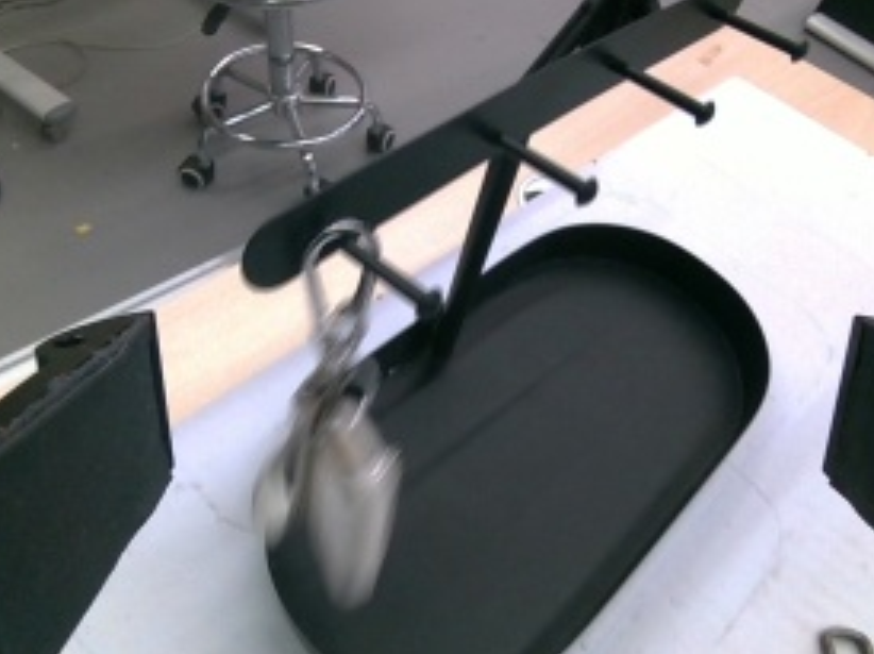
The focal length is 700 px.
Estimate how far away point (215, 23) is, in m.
1.075
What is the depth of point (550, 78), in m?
0.227
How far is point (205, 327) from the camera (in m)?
0.400
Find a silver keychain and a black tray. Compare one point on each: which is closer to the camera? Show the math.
Silver keychain: pixel (339, 467), depth: about 21.6 cm
Black tray: pixel (566, 432), depth: about 36.1 cm
Comparison: 21.6 < 36.1
Answer: silver keychain
